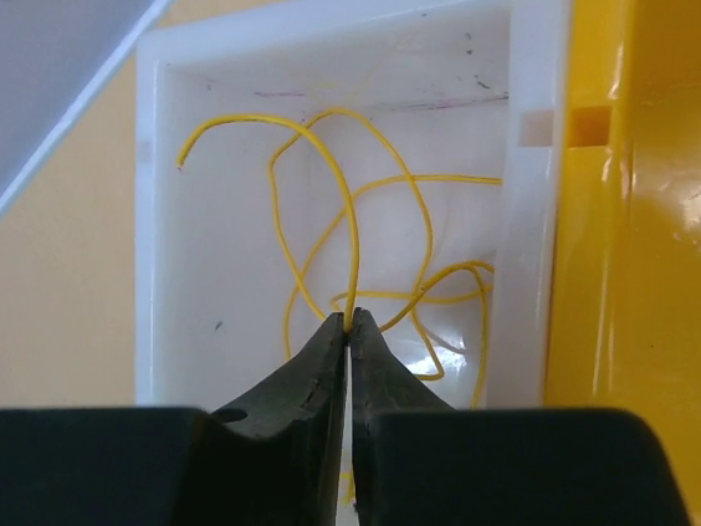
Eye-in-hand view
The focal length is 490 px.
> How far off is point x=128, y=325 from the white bin @ x=205, y=259?
(1) 0.031 metres
(2) 0.015 metres
(3) 0.068 metres
(4) 0.146 metres
4
> How far does the white bin @ x=205, y=259 lie from the point of view of this shot?
(1) 0.255 metres
(2) 0.164 metres
(3) 0.105 metres
(4) 0.068 metres
2
> Tell me how far into the scene point x=500, y=159 sits, measured from the camera.
(1) 0.171 metres
(2) 0.108 metres
1
> Tell me how far into the scene point x=238, y=75 sits, measured from the camera.
(1) 0.151 metres
(2) 0.258 metres
(3) 0.088 metres
(4) 0.052 metres
1
